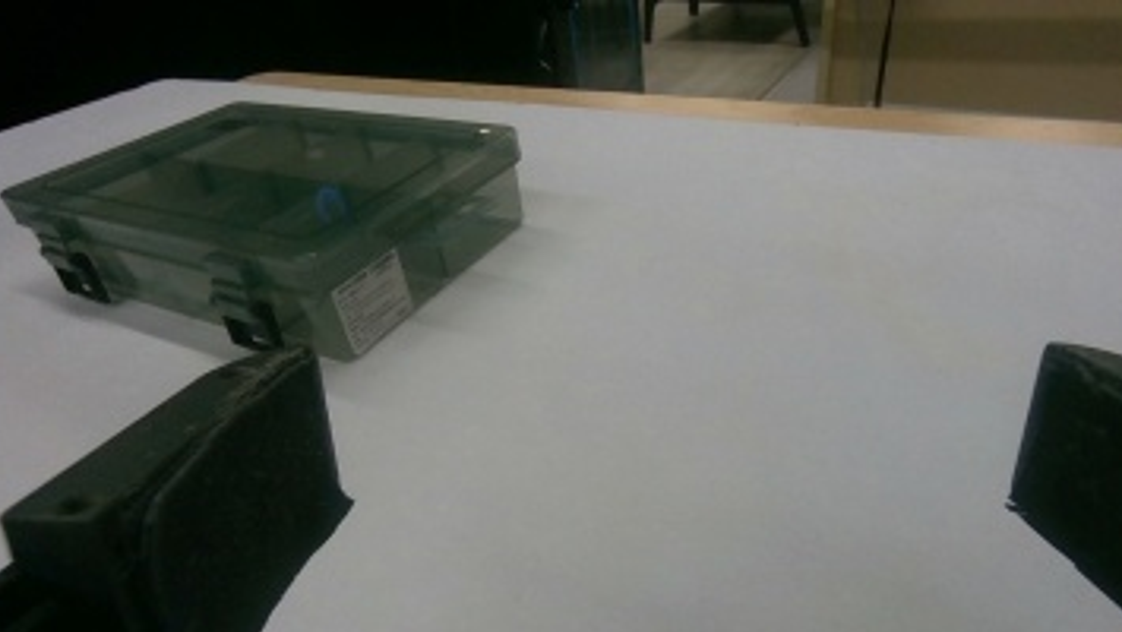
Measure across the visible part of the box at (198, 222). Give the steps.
Physical size ~ 21.8 cm
Opposite edges: (6, 207), (491, 247)
Size in pixels = sqrt((491 - 6)**2 + (247 - 207)**2) = 487 px
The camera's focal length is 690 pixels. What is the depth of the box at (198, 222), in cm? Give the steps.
Depth = focal length * physical size / size in pixels = 690 * 21.8 / 487 = 30.9 cm
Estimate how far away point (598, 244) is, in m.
0.330
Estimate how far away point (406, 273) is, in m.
0.283
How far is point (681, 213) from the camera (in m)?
0.348
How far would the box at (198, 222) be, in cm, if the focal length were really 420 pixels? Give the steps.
Depth = focal length * physical size / size in pixels = 420 * 21.8 / 487 = 18.8 cm
